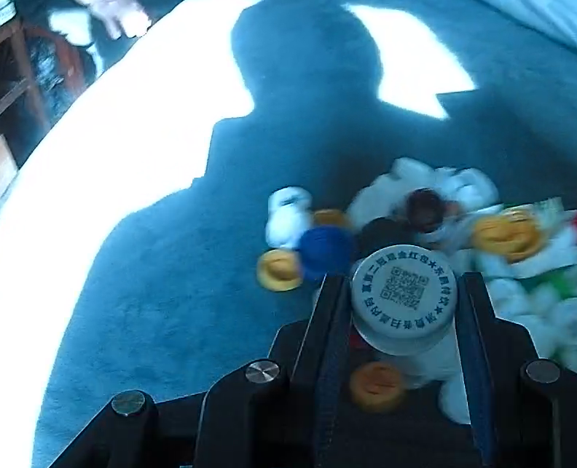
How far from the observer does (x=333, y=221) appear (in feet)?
1.06

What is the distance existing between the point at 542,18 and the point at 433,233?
23.77 inches

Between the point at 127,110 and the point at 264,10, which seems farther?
the point at 264,10

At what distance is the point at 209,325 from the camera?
0.928 feet

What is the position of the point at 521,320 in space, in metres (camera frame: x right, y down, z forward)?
(0.131, 0.054, 0.230)

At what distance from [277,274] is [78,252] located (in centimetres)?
16.0

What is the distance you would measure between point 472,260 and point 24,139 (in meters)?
1.32

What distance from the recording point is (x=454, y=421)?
0.22 m

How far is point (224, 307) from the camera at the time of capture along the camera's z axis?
11.48 inches

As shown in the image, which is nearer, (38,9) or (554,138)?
(554,138)

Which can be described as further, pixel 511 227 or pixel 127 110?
pixel 127 110

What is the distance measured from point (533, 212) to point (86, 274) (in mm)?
324

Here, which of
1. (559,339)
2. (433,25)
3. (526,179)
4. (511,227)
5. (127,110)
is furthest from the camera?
(433,25)

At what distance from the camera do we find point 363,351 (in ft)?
0.86

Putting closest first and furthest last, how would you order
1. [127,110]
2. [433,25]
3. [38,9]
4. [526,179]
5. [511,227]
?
[511,227], [526,179], [127,110], [433,25], [38,9]

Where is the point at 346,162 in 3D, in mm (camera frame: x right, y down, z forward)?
(51, -63, 392)

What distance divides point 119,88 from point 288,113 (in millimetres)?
209

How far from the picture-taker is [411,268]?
0.12 metres

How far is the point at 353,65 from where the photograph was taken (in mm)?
514

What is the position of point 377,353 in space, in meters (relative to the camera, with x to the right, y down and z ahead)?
(0.050, 0.072, 0.259)

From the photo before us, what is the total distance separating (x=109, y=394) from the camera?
0.25 m

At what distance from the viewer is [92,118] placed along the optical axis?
0.44 m

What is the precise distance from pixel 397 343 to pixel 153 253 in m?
0.25
